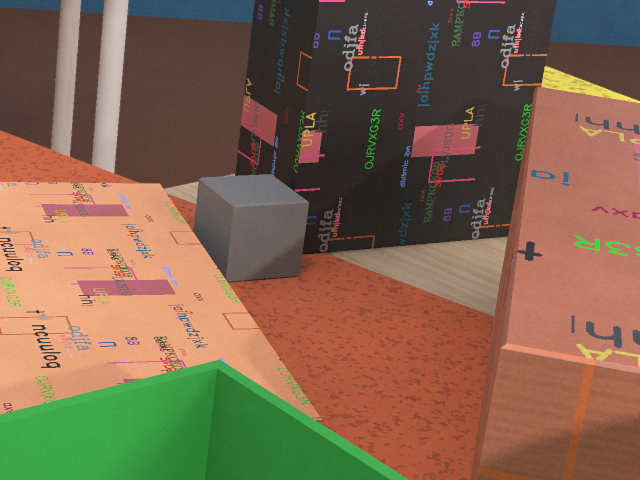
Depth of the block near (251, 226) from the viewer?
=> 438 mm
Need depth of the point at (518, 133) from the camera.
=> 496 mm
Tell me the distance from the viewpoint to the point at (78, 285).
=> 394 mm
